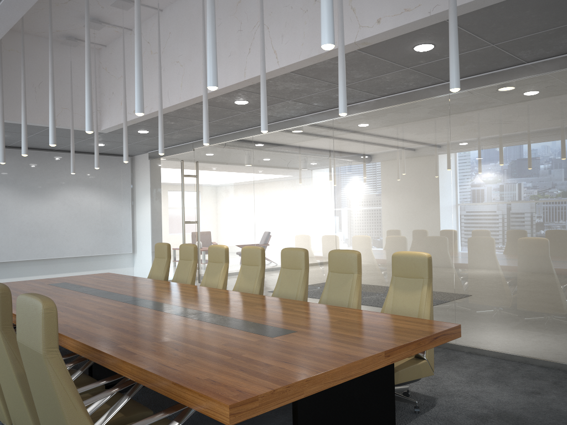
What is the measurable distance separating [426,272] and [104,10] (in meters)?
6.09

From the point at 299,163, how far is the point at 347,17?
3.72 m

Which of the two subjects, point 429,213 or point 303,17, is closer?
point 303,17

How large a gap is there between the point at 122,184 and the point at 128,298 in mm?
7526

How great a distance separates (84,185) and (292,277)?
25.6ft

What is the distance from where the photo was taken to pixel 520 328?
581 centimetres

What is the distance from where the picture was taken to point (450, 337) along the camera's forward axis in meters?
3.78

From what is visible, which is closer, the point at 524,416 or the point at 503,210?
the point at 524,416

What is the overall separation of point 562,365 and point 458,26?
3848mm

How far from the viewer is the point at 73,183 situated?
38.4ft

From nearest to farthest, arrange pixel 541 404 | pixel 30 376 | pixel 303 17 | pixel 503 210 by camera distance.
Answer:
pixel 30 376
pixel 541 404
pixel 303 17
pixel 503 210

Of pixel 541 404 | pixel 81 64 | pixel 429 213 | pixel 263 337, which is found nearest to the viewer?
pixel 263 337

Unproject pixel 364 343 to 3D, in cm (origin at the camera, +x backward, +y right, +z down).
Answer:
(-339, 56, 90)

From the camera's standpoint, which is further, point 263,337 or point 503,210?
point 503,210

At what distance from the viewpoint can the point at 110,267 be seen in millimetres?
12501

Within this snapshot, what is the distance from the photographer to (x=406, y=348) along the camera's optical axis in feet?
11.0

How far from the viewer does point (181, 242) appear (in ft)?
36.7

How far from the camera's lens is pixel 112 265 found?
12.5 metres

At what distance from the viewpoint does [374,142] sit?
7.30 metres

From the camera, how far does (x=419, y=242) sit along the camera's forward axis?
6.77 meters

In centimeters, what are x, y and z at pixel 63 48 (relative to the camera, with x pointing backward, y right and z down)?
(-871, -390, -290)

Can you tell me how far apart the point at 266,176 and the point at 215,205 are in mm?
1679

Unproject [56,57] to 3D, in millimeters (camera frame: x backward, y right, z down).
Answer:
(-8621, -3990, -2727)
